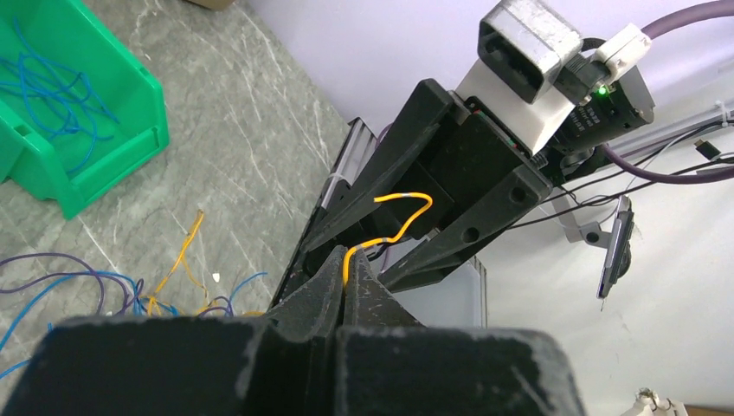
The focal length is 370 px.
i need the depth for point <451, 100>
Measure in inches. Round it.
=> 8
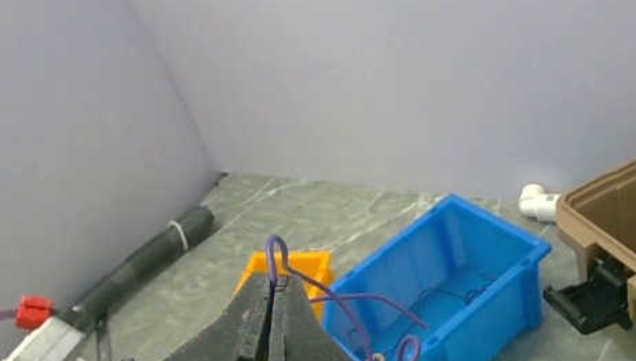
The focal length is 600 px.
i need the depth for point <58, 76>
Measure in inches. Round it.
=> 36
